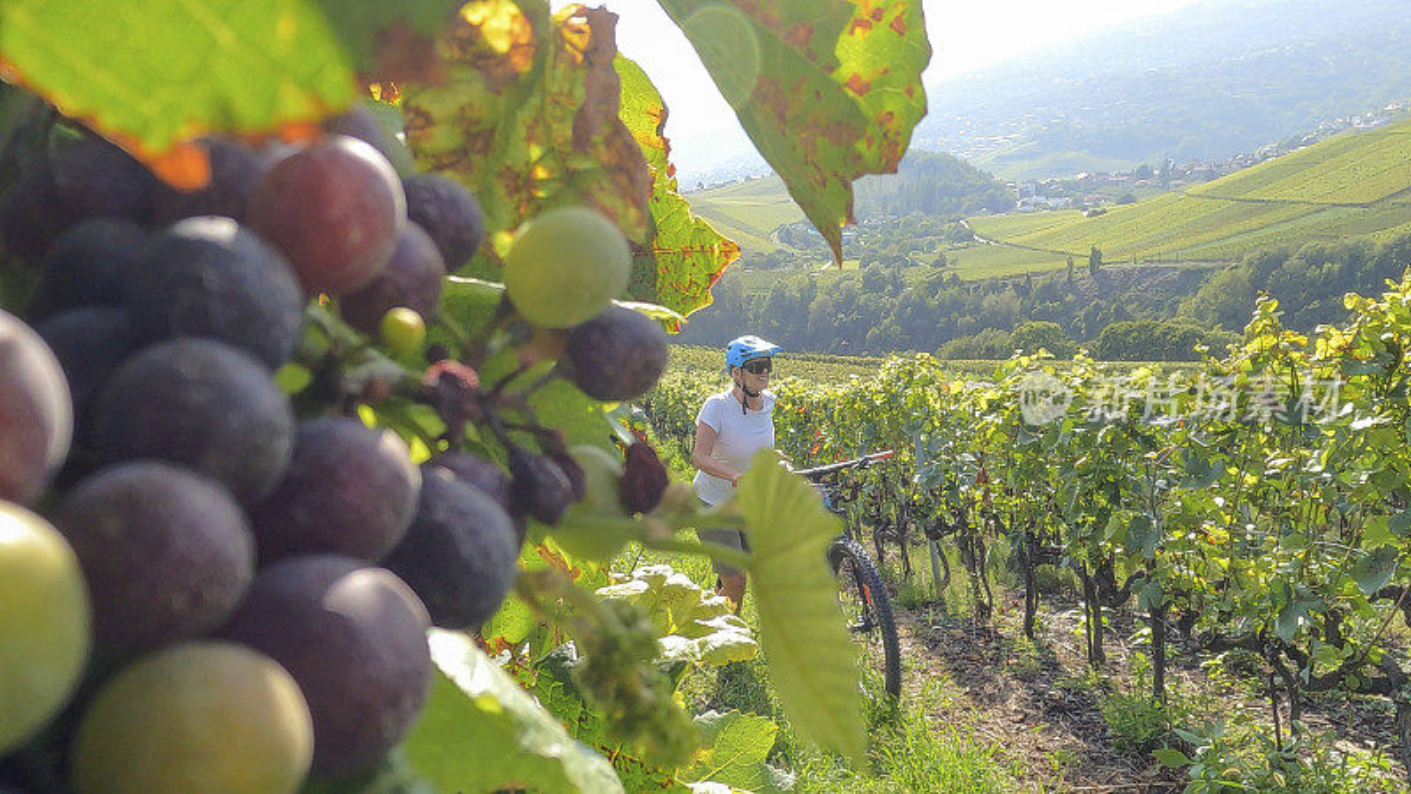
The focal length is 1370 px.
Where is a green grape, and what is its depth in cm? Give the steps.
Position in the image: (567, 267)
Endpoints: (514, 304), (619, 232)
Apparent size = sqrt((619 - 514)**2 + (304 - 232)**2) = 127 px
True size ~ 1.3 cm
Depth = focal length * true size / apparent size = 1370 * 1.3 / 127 = 14.0 cm
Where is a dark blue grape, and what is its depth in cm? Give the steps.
Position in the image: (157, 553)
Endpoints: (92, 477), (217, 627)
Apparent size = sqrt((217 - 92)**2 + (627 - 477)**2) = 195 px
True size ~ 1.4 cm
Depth = focal length * true size / apparent size = 1370 * 1.4 / 195 = 9.8 cm
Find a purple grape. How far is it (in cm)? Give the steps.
Position in the image: (343, 651)
Endpoints: (288, 560), (395, 743)
Apparent size = sqrt((395 - 288)**2 + (743 - 560)**2) = 212 px
True size ~ 1.7 cm
Depth = focal length * true size / apparent size = 1370 * 1.7 / 212 = 11.0 cm
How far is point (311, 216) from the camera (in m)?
0.12
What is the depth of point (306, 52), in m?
0.10
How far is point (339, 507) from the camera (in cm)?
11.3
